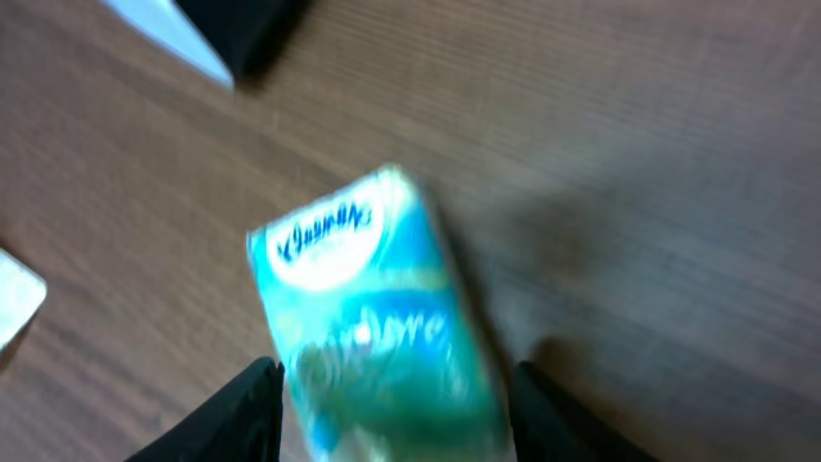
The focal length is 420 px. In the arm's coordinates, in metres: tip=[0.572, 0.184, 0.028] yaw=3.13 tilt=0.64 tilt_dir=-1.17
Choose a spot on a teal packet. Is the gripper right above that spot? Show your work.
Teal packet: at (391, 385)
Spot straight below the gripper: (411, 377)
Gap right in the image ≈ -0.005 m
Gap up in the image ≈ -0.002 m
Image right, in the arm's axes = (cos(yaw), sin(yaw)) = (cos(3.13), sin(3.13)) = (-1.000, 0.012)
Image up, in the arm's axes = (-sin(yaw), cos(yaw)) = (-0.012, -1.000)
Move = gap right × image right + gap up × image up = -0.005 × (-1.000, 0.012) + (-0.002) × (-0.012, -1.000) = (0.005, 0.002) m
Goal = tip + move = (0.572, 0.184) + (0.005, 0.002) = (0.577, 0.186) m
Distance to move = √(0.005² + 0.002²) = 0.005 m
Lined up (within 0.02 m)? 0.005 < 0.02, so yes
